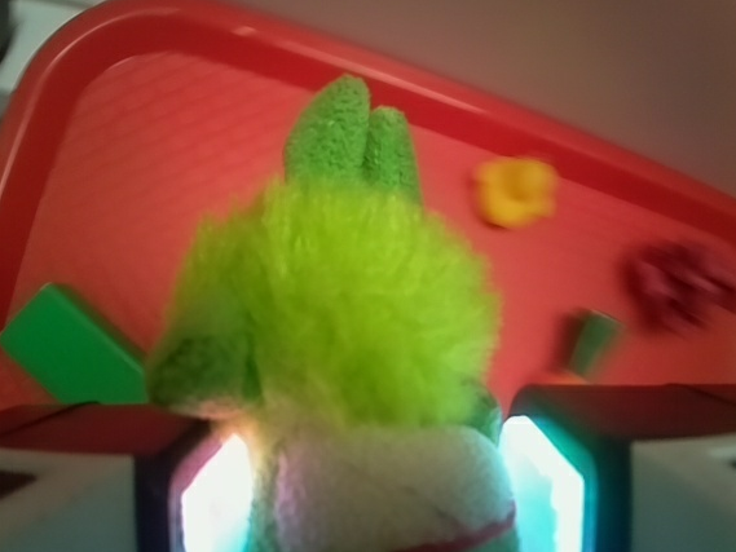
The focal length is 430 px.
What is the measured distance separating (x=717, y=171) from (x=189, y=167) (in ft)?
0.906

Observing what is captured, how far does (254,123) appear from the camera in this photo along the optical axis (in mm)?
187

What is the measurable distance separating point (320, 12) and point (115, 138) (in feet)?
0.336

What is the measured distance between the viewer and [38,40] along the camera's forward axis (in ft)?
0.562

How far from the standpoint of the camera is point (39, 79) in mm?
154

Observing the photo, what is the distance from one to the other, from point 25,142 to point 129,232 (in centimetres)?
5.1

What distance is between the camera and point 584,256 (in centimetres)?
22.2

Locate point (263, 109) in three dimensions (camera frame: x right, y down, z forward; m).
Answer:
(-0.047, -0.075, 0.189)

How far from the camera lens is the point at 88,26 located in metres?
0.162

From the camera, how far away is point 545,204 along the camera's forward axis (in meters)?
0.203

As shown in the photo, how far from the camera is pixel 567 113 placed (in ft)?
0.684

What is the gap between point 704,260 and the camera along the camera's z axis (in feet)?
0.650

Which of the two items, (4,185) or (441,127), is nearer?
(4,185)

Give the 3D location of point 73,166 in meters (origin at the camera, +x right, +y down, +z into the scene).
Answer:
(-0.122, -0.046, 0.168)

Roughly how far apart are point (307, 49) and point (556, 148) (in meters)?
0.130

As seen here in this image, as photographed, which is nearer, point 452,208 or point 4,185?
point 4,185

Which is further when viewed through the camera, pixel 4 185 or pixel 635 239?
pixel 635 239
